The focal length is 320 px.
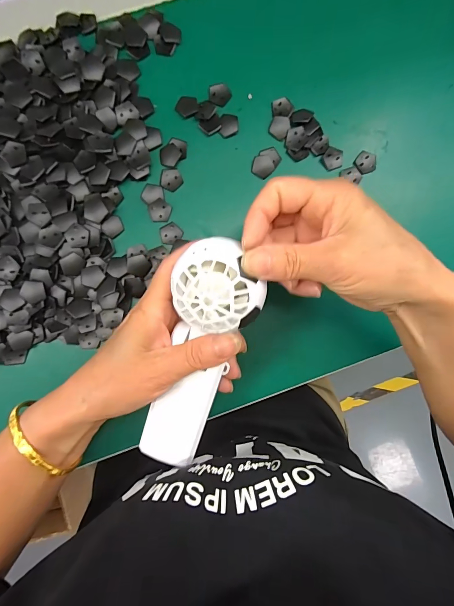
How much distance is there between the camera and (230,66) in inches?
10.82

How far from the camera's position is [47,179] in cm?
25.4

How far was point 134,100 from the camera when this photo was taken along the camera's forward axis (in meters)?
0.266

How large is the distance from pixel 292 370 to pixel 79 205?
0.233m

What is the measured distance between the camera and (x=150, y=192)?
10.59 inches

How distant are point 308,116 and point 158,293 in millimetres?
198

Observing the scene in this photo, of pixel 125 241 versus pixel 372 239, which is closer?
pixel 372 239

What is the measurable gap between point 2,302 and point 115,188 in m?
0.128

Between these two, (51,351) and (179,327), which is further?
(51,351)

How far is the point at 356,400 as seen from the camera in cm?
104.8

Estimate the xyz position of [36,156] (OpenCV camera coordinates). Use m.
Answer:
(-0.148, -0.114, 0.249)

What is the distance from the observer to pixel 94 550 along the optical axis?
0.556 feet

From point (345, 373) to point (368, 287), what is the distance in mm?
963

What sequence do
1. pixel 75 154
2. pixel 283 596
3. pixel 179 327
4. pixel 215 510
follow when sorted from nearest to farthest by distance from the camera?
pixel 283 596, pixel 215 510, pixel 179 327, pixel 75 154

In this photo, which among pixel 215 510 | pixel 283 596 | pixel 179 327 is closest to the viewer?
pixel 283 596

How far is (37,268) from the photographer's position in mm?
252

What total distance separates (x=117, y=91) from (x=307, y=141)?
16.3 centimetres

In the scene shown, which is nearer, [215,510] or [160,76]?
[215,510]

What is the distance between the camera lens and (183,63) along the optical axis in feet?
0.895

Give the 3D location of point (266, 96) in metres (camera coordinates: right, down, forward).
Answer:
(0.034, -0.178, 0.276)

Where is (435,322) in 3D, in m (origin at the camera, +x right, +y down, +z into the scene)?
(0.131, 0.012, 0.201)

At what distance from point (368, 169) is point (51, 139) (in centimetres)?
26.0

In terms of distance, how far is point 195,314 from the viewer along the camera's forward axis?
0.196 metres
